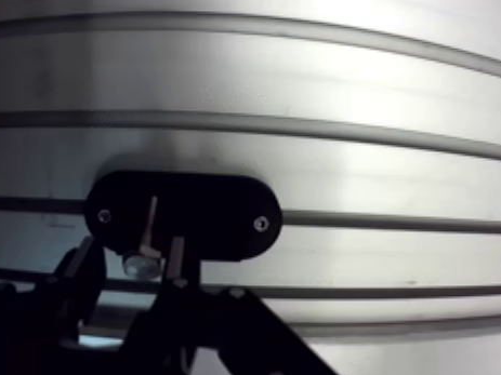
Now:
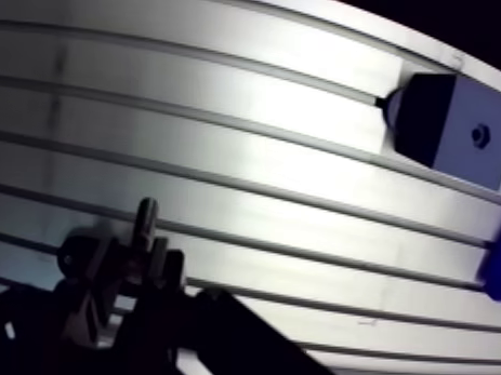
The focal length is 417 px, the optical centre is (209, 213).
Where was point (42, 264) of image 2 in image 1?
[60, 231]
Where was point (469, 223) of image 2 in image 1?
out of view
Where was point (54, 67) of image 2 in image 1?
out of view
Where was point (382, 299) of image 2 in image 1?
out of view
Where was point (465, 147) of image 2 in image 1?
out of view
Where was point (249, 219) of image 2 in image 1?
[401, 100]
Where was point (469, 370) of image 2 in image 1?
out of view
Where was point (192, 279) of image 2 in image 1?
[320, 215]
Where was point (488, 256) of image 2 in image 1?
out of view
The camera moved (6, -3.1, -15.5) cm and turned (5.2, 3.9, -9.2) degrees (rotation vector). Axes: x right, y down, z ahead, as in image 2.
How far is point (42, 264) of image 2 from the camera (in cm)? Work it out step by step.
In image 1: (60, 231)
Lens distortion: too large to triangulate
Depth ≈ 37.9 cm
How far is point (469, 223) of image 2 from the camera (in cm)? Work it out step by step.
In image 1: out of view, so can't triangulate
Depth ≈ 36.3 cm
